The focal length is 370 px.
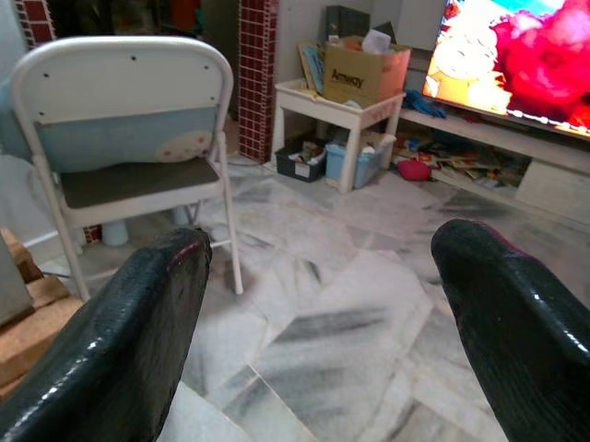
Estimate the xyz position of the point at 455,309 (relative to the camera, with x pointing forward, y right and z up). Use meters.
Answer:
(0.093, 0.040, -0.023)

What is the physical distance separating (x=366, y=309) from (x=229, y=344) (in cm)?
43.5

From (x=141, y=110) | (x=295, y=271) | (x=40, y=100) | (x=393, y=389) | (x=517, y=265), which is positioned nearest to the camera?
(x=517, y=265)

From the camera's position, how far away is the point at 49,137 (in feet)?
2.583

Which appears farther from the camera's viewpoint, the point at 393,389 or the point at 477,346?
the point at 393,389

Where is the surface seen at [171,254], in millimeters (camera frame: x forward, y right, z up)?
(75, -25, -8)

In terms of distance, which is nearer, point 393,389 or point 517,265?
point 517,265

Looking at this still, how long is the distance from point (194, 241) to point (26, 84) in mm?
779

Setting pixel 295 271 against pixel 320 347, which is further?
pixel 295 271

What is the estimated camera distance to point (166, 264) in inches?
2.85

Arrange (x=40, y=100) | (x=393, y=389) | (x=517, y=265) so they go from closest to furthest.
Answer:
(x=517, y=265), (x=40, y=100), (x=393, y=389)

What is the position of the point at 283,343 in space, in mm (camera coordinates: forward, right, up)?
(1043, -34, -354)

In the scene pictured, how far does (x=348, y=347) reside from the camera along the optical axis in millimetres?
1048

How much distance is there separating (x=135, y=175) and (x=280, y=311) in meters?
0.569

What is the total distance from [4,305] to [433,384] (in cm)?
101.6

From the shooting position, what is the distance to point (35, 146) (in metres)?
0.781

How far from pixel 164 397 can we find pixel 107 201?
0.890 metres

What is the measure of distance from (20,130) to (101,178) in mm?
203

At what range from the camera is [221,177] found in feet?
3.288

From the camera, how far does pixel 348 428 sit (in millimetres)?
866

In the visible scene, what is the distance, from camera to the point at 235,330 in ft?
3.507

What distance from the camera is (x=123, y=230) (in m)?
1.322

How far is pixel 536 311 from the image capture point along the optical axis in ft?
0.207
